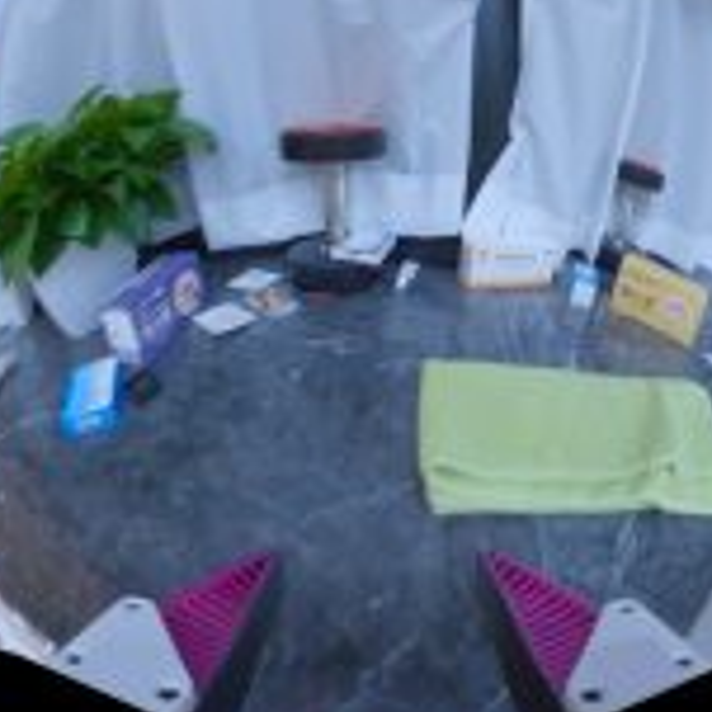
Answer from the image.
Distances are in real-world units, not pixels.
- distance the spot at 511,252 and the spot at 407,426
- In the real scene, the spot at 511,252 and the spot at 407,426 are separated by 395mm, point to point.
- So is the spot at 256,327 further from the camera than 450mm, would you say? Yes or no?
- Yes.
- Estimate the camera's range to the spot at 346,455.
- The z-distance from the camera to the spot at 346,455 is 384mm.
- depth from camera for the spot at 134,200
- The estimated depth of the spot at 134,200 from the camera is 492mm.
- Which one is less deep in the scene, the spot at 403,49 or the spot at 511,252?
- The nearer to the camera, of the spot at 403,49 and the spot at 511,252, is the spot at 403,49.
- Does the spot at 407,426 lie beyond 200mm of the camera? Yes or no?
- Yes.
- Find the real distance, not the image one, between the spot at 256,327 and the spot at 134,200.
- The distance of the spot at 256,327 from the spot at 134,200 is about 267mm.
- need distance the spot at 285,223 to the spot at 403,49
- The distance from the spot at 285,223 to the spot at 403,49 is 380mm.
